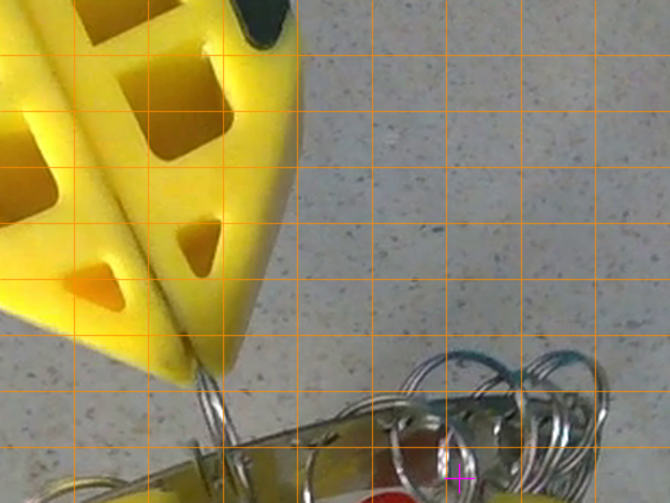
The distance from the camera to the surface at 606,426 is 303 millimeters.
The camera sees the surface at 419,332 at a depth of 320 millimeters.
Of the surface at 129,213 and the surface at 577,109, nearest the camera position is the surface at 129,213.
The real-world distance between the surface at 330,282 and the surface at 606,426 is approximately 113 millimeters.
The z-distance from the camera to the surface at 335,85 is 409 millimeters.
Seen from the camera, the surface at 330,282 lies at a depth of 331 millimeters.
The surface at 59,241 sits 85 millimeters from the camera.
